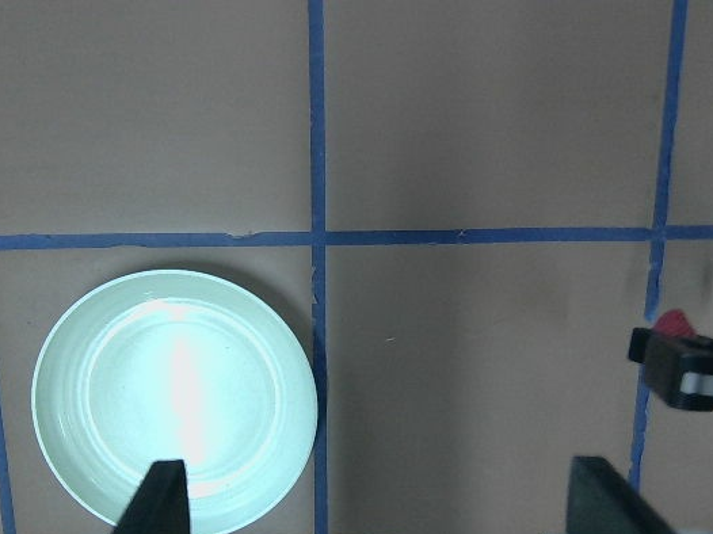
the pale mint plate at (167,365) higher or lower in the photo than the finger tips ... Higher.
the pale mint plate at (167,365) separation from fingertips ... 321 millimetres.
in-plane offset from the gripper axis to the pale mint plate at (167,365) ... Left 135 millimetres; down 52 millimetres.
